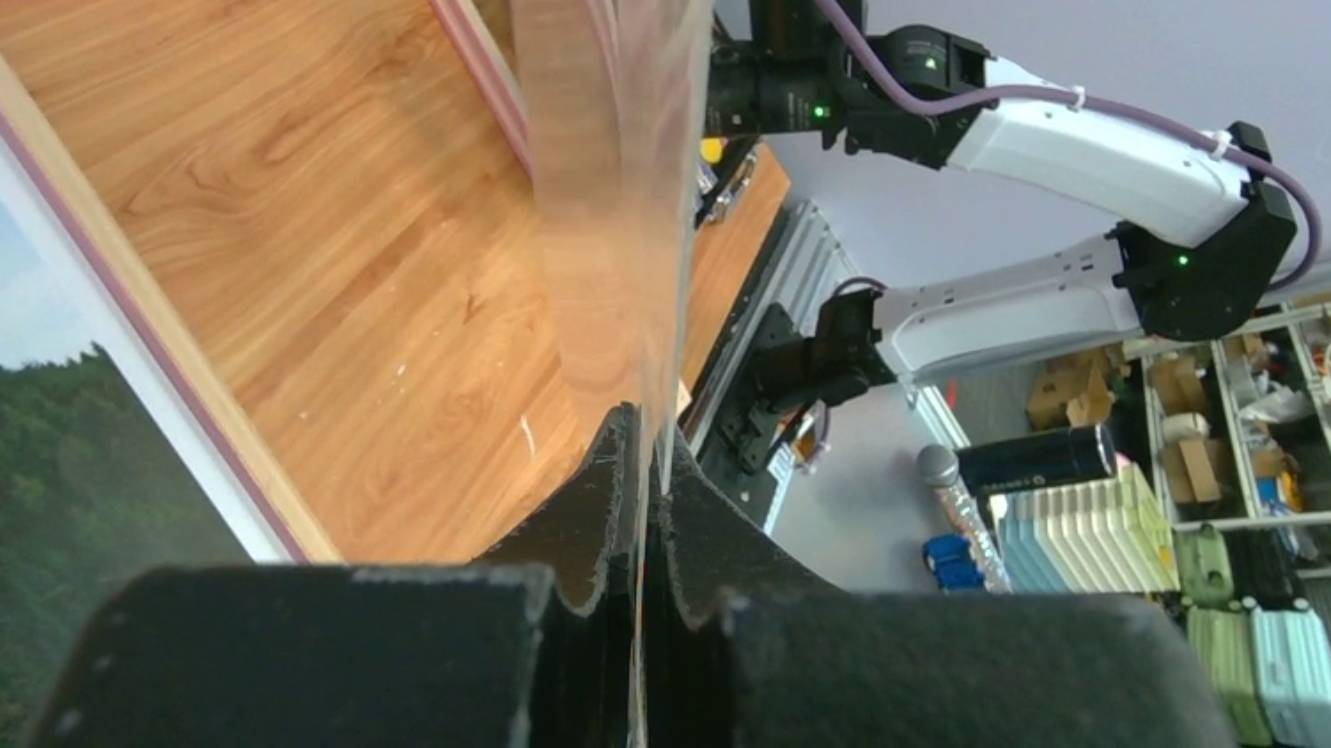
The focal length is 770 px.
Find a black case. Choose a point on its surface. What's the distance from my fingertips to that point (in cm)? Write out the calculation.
Where the fingertips would meet: at (639, 420), depth ≈ 14.9 cm
Black case: at (1266, 580), depth ≈ 352.9 cm
Forward = object depth - fingertip depth = 352.9 - 14.9 = 338.0 cm
Right of the fingertips ≈ 288.9 cm
Down from the fingertips ≈ 114.9 cm
Distance = √(forward² + right² + down²) = √(338.0² + 288.9² + 114.9²) = 459.2 cm
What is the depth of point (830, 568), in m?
0.780
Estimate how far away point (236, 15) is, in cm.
46.9
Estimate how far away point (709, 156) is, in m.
0.771
